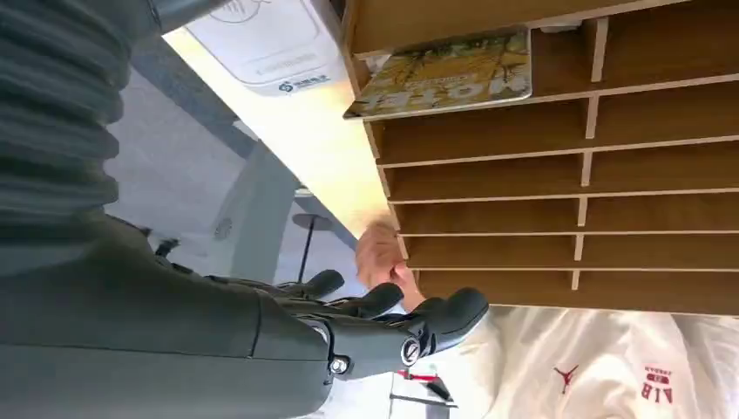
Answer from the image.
what depth is the spot at 272,53 at around 217 mm
Compute the depth of the printed logo at 287,86 in camera coordinates. around 243 mm
Camera distance of the spot at 464,153? around 179 mm
Can you tell how far the spot at 507,57 is from the camera? around 117 mm
What depth would a depth sensor at the camera report for the spot at 513,250? around 221 mm
Tell me: the spot at 639,50 or the spot at 264,161, which is nearer the camera? the spot at 639,50
Check whether the distance from the camera to the spot at 620,74 is below 60 mm. no
